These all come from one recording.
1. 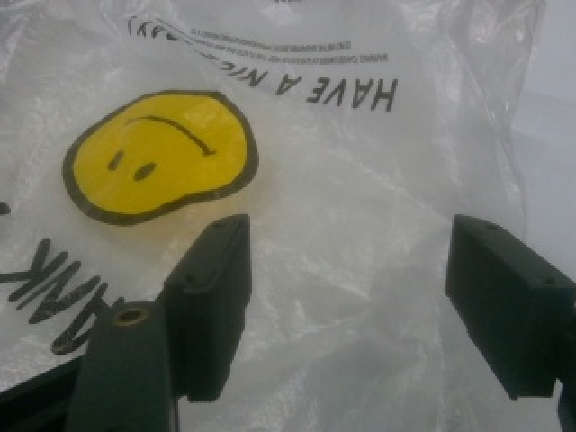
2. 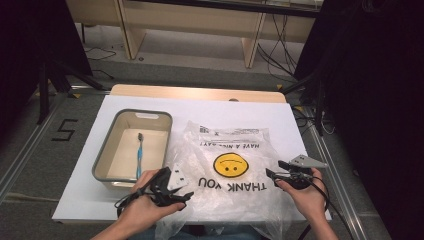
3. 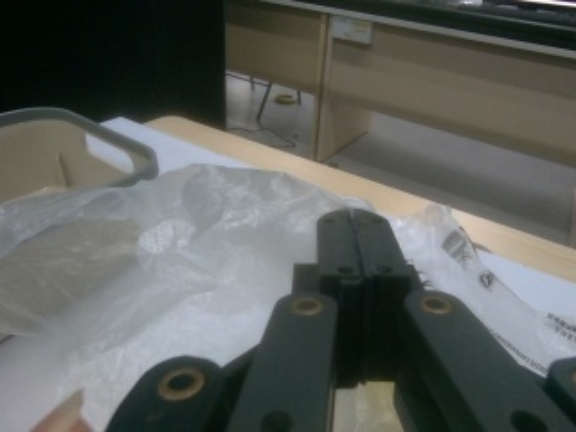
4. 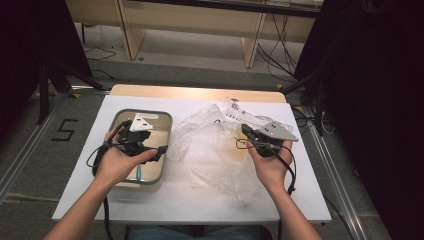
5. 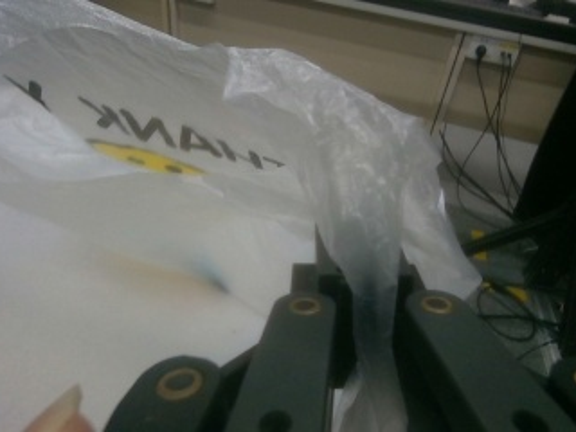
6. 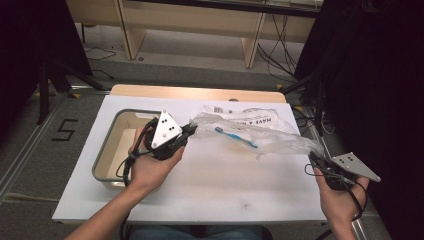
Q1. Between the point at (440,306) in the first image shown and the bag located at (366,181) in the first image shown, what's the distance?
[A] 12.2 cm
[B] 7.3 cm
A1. B

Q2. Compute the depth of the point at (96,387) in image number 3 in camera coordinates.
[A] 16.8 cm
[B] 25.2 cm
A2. B

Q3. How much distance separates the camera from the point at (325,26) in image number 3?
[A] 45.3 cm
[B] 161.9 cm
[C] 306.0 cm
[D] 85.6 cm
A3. B

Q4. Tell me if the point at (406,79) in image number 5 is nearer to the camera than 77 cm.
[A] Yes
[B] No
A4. B

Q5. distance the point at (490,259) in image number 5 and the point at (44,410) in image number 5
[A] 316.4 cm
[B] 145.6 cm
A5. B

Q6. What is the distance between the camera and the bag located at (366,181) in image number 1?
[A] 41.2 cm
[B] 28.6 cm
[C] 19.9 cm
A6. C

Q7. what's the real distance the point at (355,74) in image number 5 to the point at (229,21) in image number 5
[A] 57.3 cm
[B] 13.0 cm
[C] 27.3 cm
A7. A

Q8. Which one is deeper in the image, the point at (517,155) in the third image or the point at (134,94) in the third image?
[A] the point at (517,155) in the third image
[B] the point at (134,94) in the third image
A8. A

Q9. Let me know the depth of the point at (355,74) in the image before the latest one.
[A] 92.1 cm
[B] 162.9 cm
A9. B

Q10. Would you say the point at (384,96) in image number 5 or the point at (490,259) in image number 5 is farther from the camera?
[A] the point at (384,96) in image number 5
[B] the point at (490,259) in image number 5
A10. A

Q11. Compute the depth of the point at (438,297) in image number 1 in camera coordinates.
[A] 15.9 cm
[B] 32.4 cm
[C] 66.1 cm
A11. A

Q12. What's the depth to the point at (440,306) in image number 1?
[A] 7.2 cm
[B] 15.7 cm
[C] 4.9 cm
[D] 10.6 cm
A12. B

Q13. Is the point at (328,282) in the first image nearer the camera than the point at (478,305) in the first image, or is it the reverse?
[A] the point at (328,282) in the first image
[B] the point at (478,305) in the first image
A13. B

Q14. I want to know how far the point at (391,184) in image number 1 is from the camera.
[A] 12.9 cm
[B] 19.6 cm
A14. B

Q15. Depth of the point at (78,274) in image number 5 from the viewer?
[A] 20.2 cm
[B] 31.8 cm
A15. B

